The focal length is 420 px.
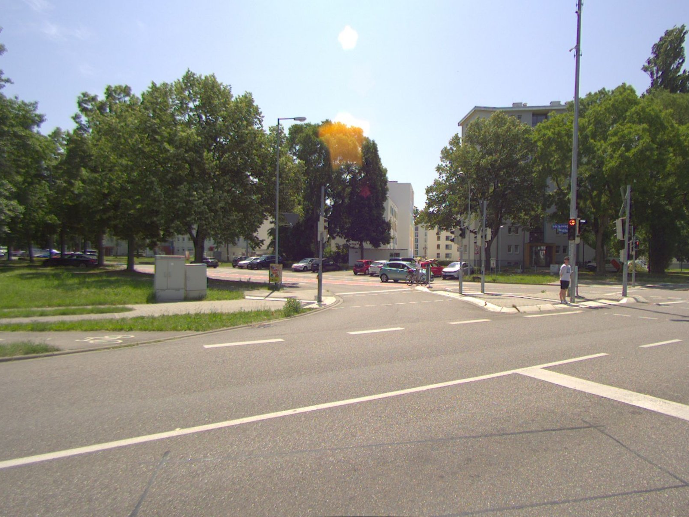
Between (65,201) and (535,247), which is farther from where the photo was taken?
(535,247)

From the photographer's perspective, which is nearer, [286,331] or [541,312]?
[286,331]

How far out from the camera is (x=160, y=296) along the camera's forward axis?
1633 centimetres

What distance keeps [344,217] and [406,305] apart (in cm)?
5838

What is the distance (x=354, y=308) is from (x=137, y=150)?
51.3 ft

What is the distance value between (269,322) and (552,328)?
668cm

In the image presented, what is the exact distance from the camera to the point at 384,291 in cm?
2047

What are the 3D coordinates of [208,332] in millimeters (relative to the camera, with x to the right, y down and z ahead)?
(-2819, 1490, 9001)

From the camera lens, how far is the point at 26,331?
874 cm

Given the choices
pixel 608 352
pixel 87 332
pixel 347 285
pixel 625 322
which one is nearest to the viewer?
pixel 608 352

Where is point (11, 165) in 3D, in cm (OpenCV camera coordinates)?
(-3391, -909, 4529)

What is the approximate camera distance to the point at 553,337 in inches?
319

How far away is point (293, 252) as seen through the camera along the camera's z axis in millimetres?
70678

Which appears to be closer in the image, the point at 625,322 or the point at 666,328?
the point at 666,328

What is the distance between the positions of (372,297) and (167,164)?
13.8 m

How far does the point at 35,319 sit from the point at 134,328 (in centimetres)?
293

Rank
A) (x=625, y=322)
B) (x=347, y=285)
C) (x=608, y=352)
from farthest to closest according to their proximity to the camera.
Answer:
1. (x=347, y=285)
2. (x=625, y=322)
3. (x=608, y=352)

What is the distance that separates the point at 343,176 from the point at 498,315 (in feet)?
173

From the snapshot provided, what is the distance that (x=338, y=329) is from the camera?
9078mm

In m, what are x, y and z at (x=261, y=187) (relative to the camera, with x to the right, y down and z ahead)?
(-5.32, -4.39, 27.55)

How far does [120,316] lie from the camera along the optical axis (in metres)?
10.7

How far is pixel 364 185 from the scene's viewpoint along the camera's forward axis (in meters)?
63.2

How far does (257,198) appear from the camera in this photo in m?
29.7
